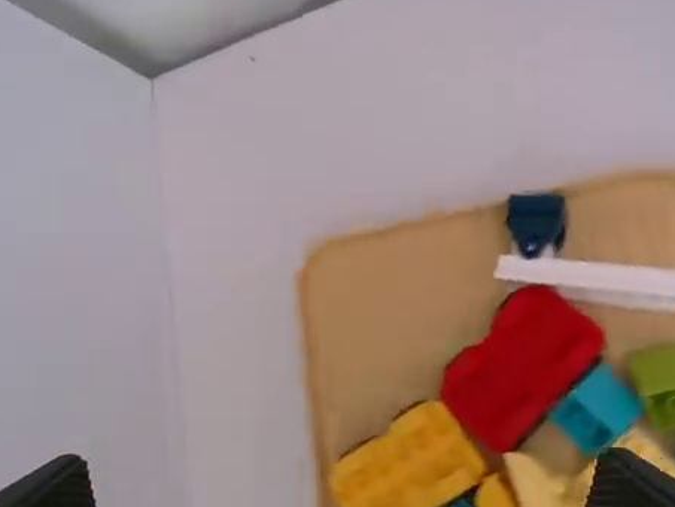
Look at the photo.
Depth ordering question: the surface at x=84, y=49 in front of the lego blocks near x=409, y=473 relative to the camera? No
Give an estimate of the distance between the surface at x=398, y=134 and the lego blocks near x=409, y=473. The distance is about 23.4 cm.
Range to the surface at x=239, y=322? The camera is 46.5 cm from the surface at x=239, y=322.
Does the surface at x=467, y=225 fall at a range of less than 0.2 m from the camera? No
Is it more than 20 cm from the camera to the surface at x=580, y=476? Yes
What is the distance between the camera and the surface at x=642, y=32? Estimated at 36.4 cm.
